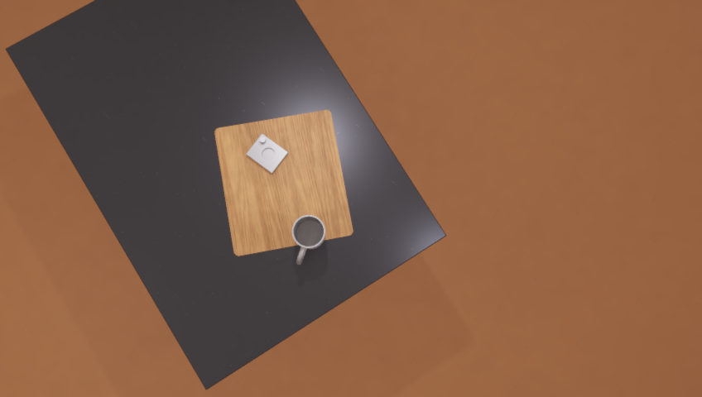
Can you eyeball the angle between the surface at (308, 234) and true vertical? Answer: 90°
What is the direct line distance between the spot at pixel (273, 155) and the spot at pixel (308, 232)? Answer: 18.7 centimeters
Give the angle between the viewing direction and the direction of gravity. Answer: 7°
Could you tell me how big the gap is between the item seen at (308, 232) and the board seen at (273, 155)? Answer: 12.5 centimeters
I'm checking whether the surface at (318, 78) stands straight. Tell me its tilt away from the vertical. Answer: 90°
